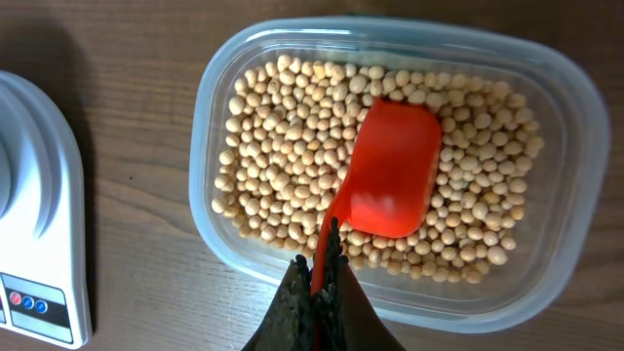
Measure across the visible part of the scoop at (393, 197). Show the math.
Actual size: about 3.7 cm
Edges: (345, 177), (425, 210)
Size in pixels = sqrt((425 - 345)^2 + (210 - 177)^2) = 87 px
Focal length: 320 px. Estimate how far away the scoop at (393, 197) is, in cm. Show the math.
Distance from the camera = focal length * actual size / size in pixels = 320 * 3.7 / 87 = 13.6 cm
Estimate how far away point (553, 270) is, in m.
0.116
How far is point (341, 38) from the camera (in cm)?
12.7
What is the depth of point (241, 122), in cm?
15.1
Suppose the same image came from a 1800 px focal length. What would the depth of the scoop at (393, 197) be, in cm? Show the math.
Distance from the camera = focal length * actual size / size in pixels = 1800 * 3.7 / 87 = 76.6 cm
